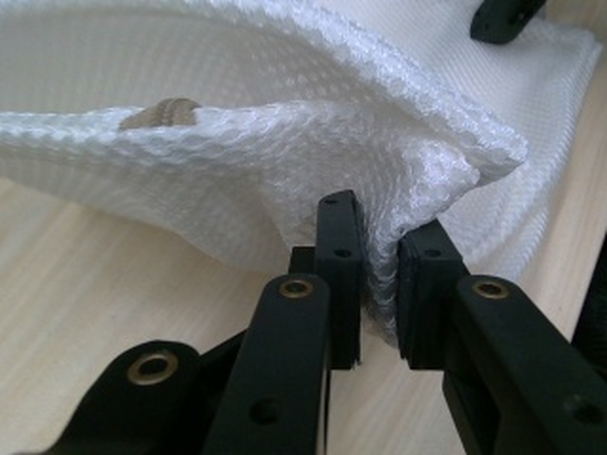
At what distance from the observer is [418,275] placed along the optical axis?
0.248ft

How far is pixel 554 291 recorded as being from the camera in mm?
174

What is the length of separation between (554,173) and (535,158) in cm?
1.2

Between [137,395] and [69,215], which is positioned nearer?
[137,395]

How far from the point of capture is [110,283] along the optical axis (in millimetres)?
184

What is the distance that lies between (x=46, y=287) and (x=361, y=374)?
13.7 centimetres

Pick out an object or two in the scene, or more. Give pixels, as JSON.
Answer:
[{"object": "bag", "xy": [224, 143]}]

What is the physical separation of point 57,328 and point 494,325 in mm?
176

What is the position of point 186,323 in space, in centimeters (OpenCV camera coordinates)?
(-4.8, 4.0, 17.5)

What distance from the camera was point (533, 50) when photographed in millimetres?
222

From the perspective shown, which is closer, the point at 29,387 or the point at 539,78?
the point at 29,387

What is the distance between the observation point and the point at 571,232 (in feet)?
0.607

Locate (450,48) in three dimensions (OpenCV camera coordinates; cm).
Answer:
(8.2, -10.0, 22.2)

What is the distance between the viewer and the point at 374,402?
157 mm

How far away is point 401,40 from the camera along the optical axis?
224mm

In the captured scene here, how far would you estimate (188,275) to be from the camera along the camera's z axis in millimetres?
184

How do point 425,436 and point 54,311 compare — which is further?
point 54,311

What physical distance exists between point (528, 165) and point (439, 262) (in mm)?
148
